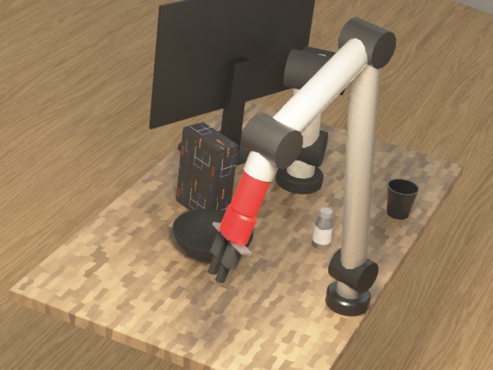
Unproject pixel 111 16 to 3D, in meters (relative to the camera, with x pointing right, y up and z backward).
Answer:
(-0.653, 0.813, -5.827)

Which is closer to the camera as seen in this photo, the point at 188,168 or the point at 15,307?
the point at 188,168

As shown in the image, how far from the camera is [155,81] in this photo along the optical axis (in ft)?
9.918

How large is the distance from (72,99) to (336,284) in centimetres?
251.4

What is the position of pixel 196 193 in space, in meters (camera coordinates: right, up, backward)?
(-0.123, -0.020, -2.986)

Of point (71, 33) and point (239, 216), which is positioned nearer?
point (239, 216)

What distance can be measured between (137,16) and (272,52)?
2.698 m

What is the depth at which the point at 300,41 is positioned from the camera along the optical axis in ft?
10.932

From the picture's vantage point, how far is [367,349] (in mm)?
3755

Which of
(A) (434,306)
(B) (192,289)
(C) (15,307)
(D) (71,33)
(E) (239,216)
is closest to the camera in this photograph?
(E) (239,216)

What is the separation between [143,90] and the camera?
203.29 inches

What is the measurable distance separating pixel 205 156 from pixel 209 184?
0.235 feet

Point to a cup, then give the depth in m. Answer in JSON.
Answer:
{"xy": [400, 198], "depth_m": 3.068}

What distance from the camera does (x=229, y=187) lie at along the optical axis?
2.963m

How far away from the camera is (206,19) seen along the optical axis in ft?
9.992

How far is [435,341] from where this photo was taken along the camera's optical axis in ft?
12.571

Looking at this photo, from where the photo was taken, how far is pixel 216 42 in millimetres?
3107

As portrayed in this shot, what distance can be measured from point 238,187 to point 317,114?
7.95 inches

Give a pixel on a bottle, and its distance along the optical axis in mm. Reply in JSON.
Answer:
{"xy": [323, 230], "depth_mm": 2914}
